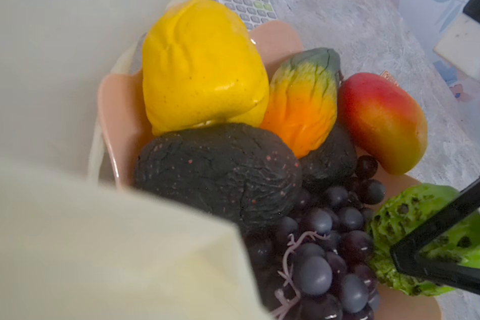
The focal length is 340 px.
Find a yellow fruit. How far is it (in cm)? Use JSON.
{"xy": [206, 77], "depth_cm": 16.5}
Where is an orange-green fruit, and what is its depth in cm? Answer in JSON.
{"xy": [384, 119], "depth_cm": 25.2}
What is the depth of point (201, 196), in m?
0.164
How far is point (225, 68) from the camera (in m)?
0.168
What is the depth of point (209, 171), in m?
0.161
